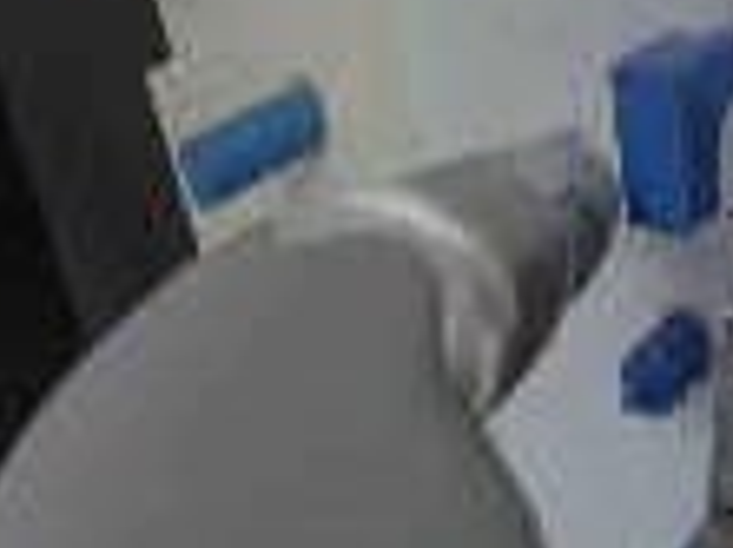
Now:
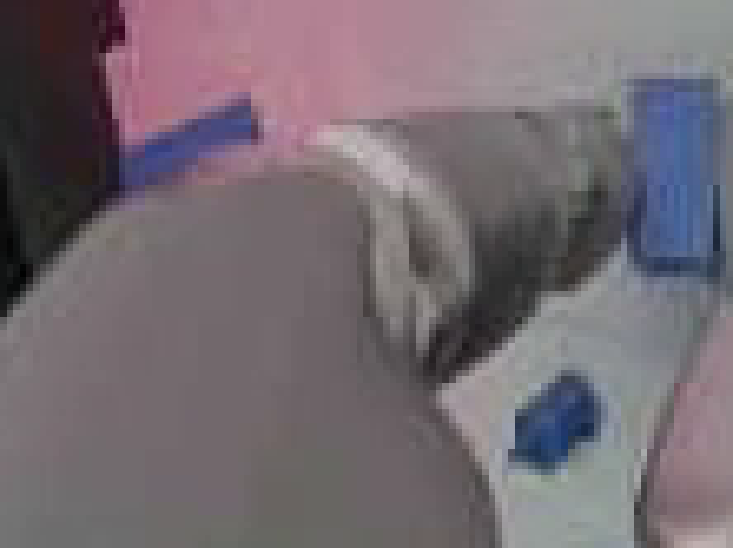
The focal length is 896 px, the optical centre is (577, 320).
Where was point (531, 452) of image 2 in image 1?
[641, 397]
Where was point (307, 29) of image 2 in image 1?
out of view
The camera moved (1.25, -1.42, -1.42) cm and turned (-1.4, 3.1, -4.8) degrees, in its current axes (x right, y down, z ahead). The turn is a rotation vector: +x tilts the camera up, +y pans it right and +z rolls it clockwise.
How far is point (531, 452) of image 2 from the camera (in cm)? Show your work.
In image 1: (641, 397)
Lens distortion: too large to triangulate
Depth ≈ 19.1 cm
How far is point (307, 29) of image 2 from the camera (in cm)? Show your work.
In image 1: out of view, so can't triangulate
Depth ≈ 22.4 cm
